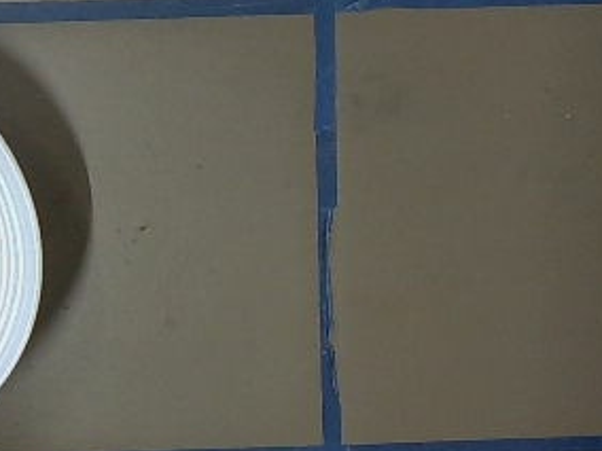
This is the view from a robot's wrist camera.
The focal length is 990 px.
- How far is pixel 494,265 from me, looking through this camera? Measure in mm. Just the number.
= 502
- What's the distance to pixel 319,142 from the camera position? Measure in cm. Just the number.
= 48.3
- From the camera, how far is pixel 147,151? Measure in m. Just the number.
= 0.485
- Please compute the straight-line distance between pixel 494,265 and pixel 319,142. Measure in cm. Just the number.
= 11.0
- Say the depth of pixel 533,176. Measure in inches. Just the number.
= 19.2
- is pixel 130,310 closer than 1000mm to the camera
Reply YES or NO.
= YES
